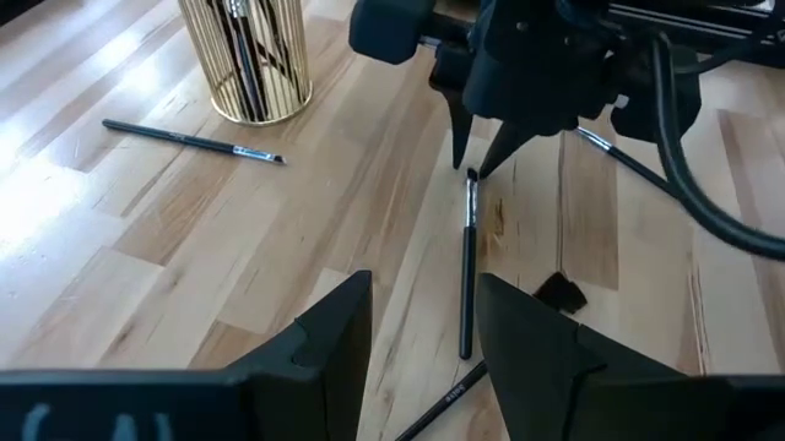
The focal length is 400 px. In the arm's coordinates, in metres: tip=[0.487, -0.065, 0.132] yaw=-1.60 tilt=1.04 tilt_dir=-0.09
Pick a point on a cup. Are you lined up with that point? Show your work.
Cup: pixel (247, 60)
Spot straight below the gripper: (393, 408)
Error right in the image ≈ -0.109 m
Error up in the image ≈ 0.209 m
Image right, in the arm's axes = (cos(yaw), sin(yaw)) = (cos(-1.60), sin(-1.60)) = (-0.029, -1.000)
Image up, in the arm's axes = (-sin(yaw), cos(yaw)) = (1.000, -0.029)
Move = error right * image right + error up * image up = -0.109 * (-0.029, -1.000) + 0.209 * (1.000, -0.029) = (0.212, 0.103) m
Goal = tip + move = (0.487, -0.065) + (0.212, 0.103) = (0.699, 0.038) m
Distance to move = sqrt(0.212^2 + 0.103^2) = 0.236 m
Lined up (within 0.02 m)? 0.236 >= 0.02, so no
